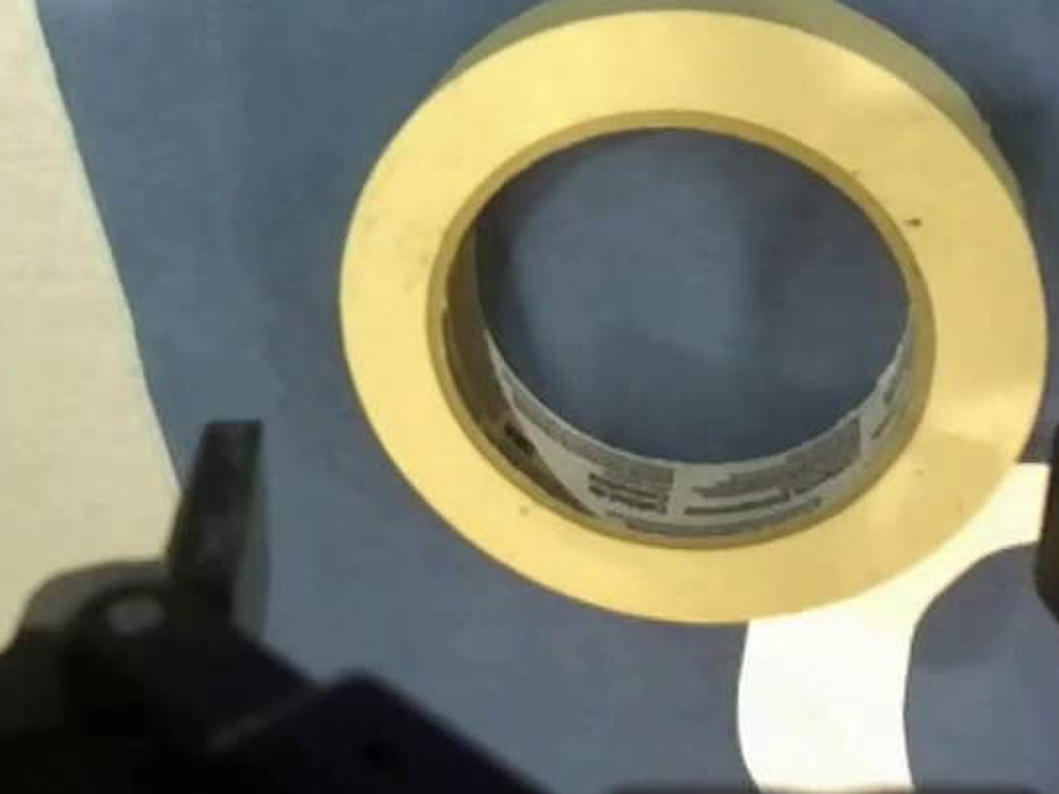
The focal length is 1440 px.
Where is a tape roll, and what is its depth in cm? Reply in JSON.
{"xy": [724, 53], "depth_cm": 20.5}
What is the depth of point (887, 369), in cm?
25.2
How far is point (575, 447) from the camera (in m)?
0.274
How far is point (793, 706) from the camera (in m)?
0.288
